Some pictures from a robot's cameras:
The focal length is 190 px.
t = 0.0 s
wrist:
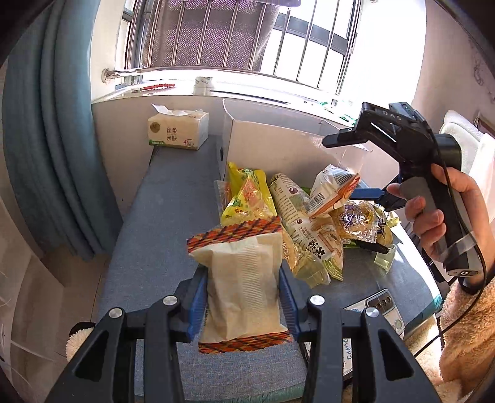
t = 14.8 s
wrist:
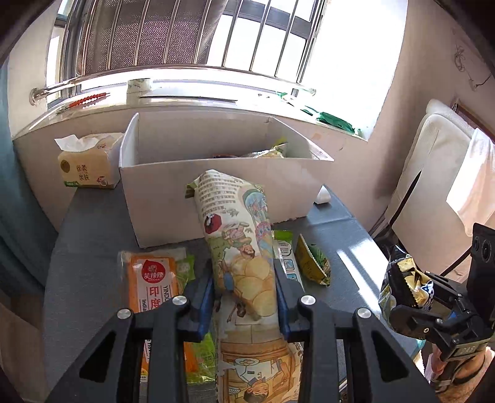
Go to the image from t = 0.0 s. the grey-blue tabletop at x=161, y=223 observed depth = 10 inches
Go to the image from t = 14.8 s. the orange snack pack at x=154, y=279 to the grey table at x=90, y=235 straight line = 6 inches
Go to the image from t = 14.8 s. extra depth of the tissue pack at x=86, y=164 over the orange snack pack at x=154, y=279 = 3 inches
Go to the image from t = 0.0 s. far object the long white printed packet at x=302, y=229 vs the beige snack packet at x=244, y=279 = the long white printed packet
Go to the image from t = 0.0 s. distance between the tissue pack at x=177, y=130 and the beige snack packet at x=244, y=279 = 16 inches
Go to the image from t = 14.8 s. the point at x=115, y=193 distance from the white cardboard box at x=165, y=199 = 7 inches
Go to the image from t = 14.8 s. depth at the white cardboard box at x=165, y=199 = 7 inches
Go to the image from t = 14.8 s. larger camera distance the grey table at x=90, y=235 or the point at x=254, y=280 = the grey table at x=90, y=235
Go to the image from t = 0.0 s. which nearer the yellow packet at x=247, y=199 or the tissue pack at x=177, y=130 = the yellow packet
